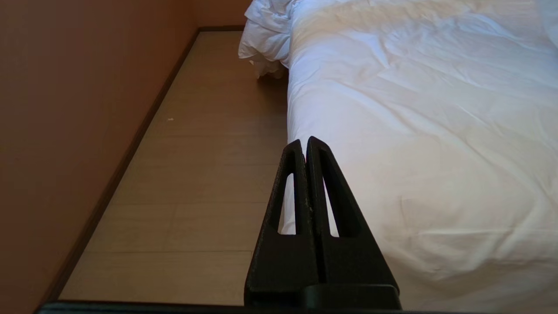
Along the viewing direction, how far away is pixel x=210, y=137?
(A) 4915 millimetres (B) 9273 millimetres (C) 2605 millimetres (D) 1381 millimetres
D
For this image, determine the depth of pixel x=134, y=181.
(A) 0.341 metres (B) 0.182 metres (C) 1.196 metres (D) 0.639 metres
C
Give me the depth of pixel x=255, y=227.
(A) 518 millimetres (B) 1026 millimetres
B
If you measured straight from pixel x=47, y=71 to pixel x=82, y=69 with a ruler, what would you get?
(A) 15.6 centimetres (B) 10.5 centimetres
A
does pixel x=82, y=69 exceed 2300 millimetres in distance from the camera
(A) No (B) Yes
A
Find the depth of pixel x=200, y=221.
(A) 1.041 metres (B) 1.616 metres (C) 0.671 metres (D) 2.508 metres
A
